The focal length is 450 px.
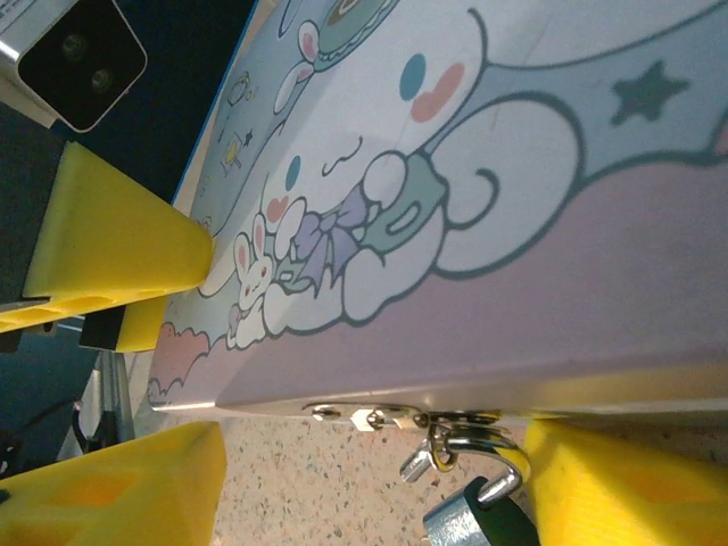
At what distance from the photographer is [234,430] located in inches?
9.49

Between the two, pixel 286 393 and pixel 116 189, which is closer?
pixel 286 393

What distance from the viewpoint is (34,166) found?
0.307 feet

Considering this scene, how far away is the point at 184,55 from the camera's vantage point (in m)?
0.61

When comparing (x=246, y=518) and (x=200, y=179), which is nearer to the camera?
(x=200, y=179)

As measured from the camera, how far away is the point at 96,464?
7.2 cm

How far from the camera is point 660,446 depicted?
90mm

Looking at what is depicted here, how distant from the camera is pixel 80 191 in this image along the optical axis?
3.77 inches

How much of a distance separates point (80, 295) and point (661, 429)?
0.13 metres

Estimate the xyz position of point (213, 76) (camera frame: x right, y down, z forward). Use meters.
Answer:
(-0.218, -0.288, 0.633)

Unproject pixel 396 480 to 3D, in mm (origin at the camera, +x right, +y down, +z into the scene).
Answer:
(10, 65, 142)

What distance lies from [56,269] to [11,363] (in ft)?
2.21

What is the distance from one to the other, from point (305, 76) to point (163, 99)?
1.997ft

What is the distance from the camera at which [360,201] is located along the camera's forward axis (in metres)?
0.07

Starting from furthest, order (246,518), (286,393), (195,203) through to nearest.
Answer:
(246,518)
(195,203)
(286,393)

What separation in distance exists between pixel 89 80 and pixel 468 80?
167 millimetres

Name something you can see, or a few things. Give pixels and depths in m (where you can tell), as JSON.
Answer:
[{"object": "silver shackle", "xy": [502, 458]}, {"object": "padlock", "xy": [476, 520], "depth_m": 0.099}, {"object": "hasp", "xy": [385, 415]}, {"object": "lavender cartoon tin box", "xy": [546, 228], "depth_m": 0.039}]

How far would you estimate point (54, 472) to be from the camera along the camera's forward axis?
0.07 metres
